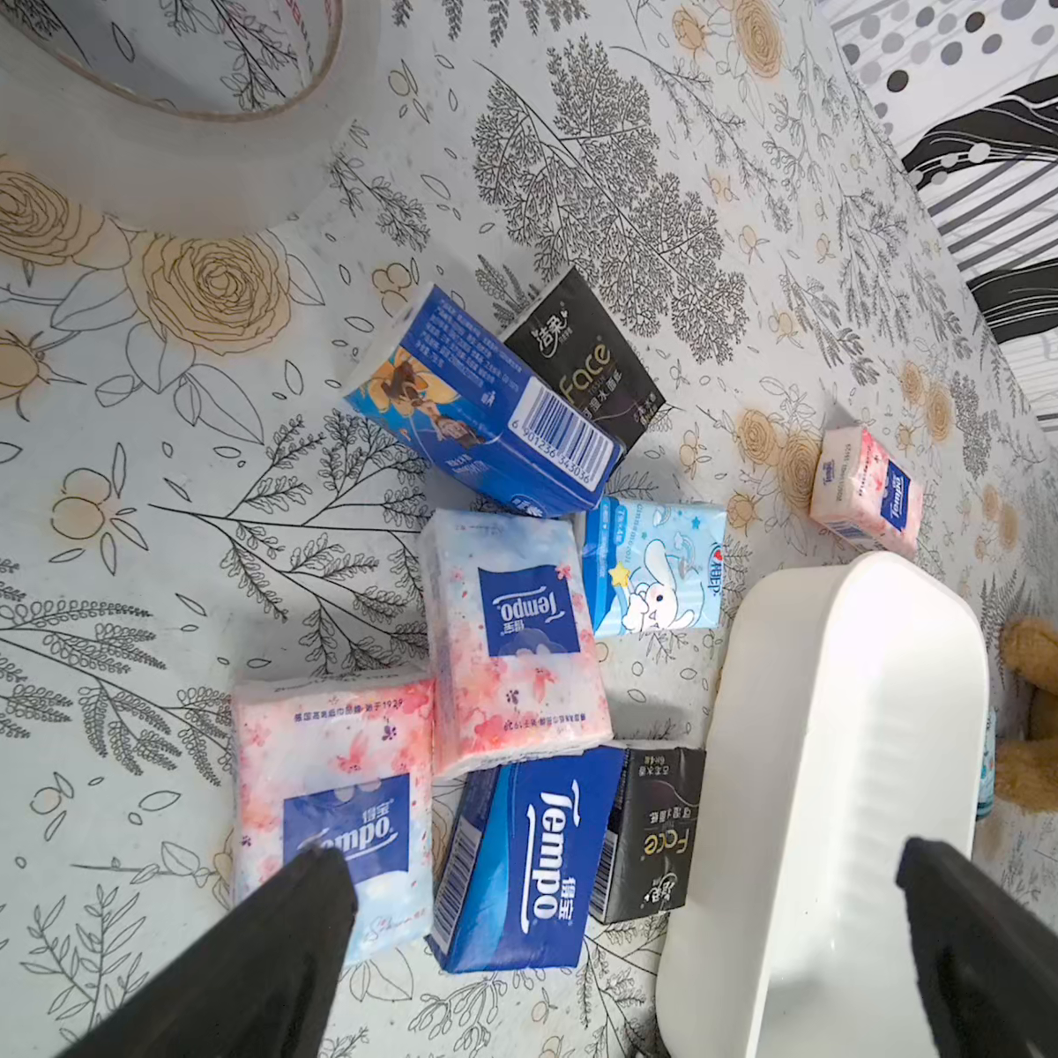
Is the corner pink packet near (511, 644)'s width under 8 cm?
Answer: yes
I'd like the distance from the camera to the barcode packet near (447, 387). Give it in cm. Use a full sentence.
Answer: Seen from the camera, the barcode packet near (447, 387) lies at a depth of 16.4 cm.
Tell me how far into the scene the rabbit packet near (652, 548) sits, measured from the camera. Give it in cm. Use a full sentence.
Answer: The camera depth at the rabbit packet near (652, 548) is 23.5 cm.
